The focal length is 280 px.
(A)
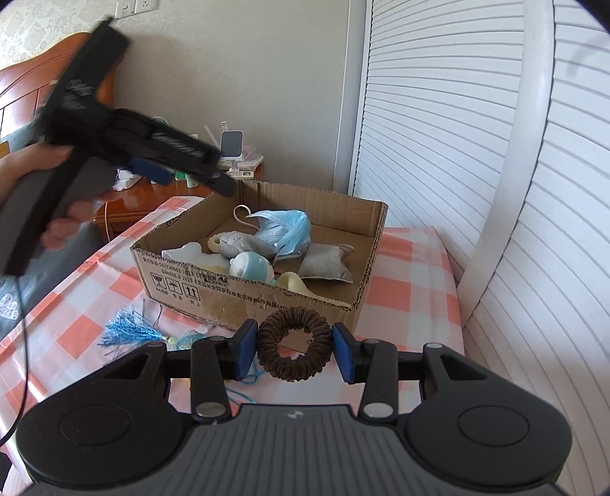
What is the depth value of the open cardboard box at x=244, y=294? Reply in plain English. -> 25.1 cm, roughly.
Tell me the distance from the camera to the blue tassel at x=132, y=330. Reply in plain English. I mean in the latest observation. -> Roughly 28.4 cm from the viewpoint.
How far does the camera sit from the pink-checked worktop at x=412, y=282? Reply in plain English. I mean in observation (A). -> The camera is 37.0 cm from the pink-checked worktop at x=412, y=282.
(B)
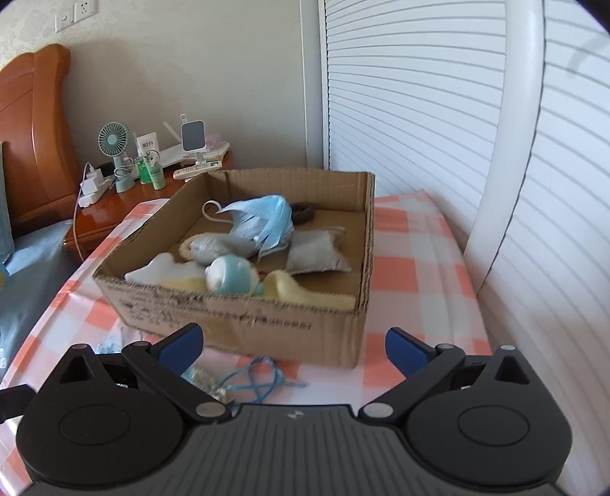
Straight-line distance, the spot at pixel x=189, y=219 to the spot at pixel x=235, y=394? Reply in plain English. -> Best guess: 26.1 cm.
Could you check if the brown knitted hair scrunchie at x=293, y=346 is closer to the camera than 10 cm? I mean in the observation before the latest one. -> nope
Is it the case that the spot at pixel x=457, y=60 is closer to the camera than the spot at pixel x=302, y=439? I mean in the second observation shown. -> nope
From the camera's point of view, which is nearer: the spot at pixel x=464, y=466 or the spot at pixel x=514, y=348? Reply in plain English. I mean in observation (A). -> the spot at pixel x=464, y=466
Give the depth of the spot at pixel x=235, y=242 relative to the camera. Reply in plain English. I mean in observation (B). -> I'd estimate 29.6 cm.
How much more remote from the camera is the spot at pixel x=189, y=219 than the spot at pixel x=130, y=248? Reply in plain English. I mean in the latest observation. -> 10.6 cm, approximately.
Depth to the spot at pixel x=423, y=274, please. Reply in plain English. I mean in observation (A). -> Approximately 38.6 cm.
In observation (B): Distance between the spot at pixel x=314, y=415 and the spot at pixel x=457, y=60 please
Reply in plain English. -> Roughly 45.0 cm in a straight line.
